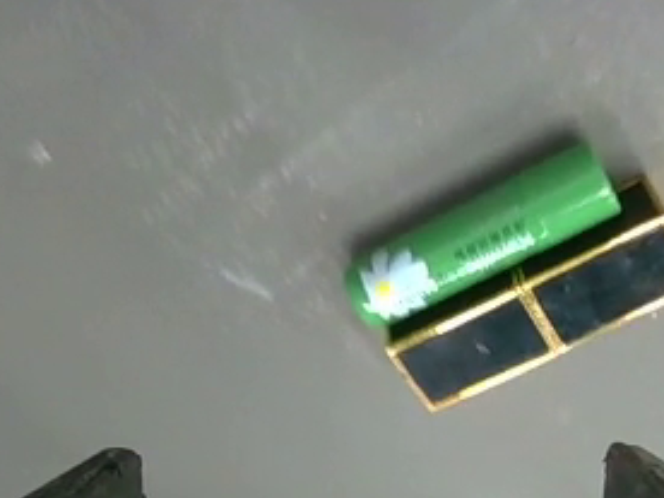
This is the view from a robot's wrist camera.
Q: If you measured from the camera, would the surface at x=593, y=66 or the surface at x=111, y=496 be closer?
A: the surface at x=111, y=496
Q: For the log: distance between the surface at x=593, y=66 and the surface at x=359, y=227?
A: 2.7 inches
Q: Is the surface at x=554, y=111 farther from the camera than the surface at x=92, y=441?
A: no
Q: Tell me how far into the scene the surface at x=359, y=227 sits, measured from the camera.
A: 9.5 inches
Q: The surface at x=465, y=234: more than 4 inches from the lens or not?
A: yes
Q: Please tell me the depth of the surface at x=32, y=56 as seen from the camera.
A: 8.8 inches
